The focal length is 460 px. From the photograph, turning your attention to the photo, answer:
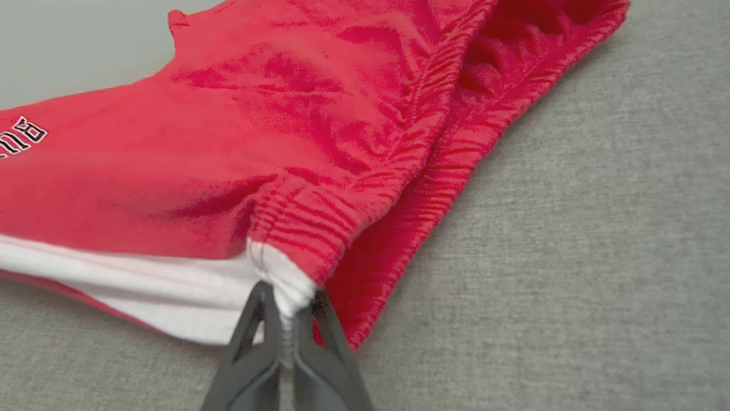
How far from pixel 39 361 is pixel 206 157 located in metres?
0.09

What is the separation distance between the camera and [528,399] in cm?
10.0

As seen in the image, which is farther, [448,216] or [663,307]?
[448,216]

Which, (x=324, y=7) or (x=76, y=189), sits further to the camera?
(x=324, y=7)

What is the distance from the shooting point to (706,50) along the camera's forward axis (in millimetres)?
172

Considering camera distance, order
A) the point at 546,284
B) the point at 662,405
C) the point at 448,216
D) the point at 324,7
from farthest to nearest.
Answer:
the point at 324,7
the point at 448,216
the point at 546,284
the point at 662,405

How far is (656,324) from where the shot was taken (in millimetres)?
107

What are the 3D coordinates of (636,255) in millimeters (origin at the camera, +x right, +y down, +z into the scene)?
(62, 12, 119)

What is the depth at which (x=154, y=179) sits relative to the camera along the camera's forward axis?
12.9 centimetres

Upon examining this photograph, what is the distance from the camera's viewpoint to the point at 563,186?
0.14 meters

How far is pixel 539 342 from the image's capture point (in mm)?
108

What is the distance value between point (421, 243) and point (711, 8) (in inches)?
5.97

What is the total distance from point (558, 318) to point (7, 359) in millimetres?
175

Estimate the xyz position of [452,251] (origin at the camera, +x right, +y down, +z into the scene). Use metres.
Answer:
(0.023, 0.013, 0.129)

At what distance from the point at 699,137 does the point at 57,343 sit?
0.681 ft

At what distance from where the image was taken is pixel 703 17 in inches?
7.37

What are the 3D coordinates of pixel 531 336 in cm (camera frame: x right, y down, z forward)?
(3.6, 2.9, 10.9)

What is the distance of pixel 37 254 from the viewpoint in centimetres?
13.2

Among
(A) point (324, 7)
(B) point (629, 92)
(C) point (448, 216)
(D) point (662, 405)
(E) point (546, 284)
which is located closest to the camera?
(D) point (662, 405)

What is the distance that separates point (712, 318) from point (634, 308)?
0.01 metres

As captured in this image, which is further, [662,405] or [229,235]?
[229,235]

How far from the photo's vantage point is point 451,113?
0.16 metres

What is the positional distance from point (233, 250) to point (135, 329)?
0.05 metres
